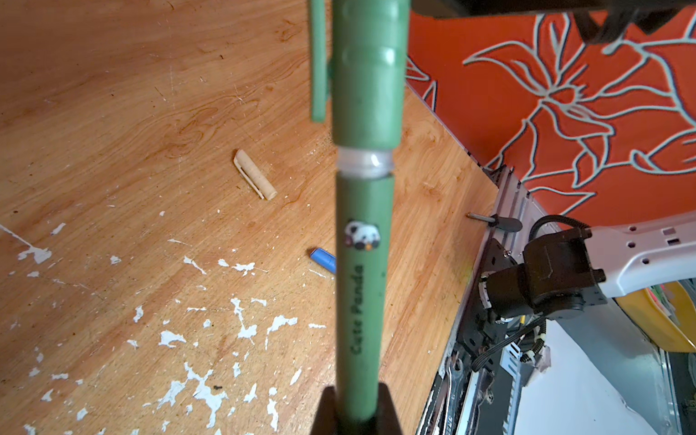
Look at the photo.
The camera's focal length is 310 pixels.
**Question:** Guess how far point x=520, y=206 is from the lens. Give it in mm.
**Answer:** 617 millimetres

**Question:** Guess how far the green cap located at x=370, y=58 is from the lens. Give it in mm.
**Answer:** 47 millimetres

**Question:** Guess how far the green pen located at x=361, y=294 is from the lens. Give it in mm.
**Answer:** 61 millimetres

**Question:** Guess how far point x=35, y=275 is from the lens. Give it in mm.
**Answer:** 216 millimetres

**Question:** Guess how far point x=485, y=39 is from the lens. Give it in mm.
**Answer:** 553 millimetres

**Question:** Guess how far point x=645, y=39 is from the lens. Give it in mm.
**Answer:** 452 millimetres

